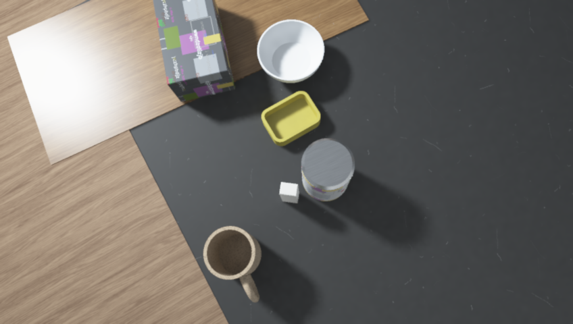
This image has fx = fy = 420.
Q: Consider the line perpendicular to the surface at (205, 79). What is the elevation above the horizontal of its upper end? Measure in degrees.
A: 0°
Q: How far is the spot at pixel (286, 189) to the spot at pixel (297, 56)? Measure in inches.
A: 10.0 inches
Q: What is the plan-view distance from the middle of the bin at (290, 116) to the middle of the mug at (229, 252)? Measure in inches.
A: 9.3 inches
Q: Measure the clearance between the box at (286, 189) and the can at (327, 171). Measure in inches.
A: 0.4 inches
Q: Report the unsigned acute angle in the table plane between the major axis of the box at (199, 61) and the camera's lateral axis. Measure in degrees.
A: 77°
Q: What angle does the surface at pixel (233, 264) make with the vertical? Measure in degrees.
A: 90°
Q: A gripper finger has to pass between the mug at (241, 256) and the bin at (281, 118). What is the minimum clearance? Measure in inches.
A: 6.0 inches
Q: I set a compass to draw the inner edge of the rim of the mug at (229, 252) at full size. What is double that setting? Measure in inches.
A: 2.5 inches
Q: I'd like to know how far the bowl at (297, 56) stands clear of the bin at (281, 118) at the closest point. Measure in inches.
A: 0.6 inches
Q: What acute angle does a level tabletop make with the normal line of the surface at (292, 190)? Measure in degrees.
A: 90°
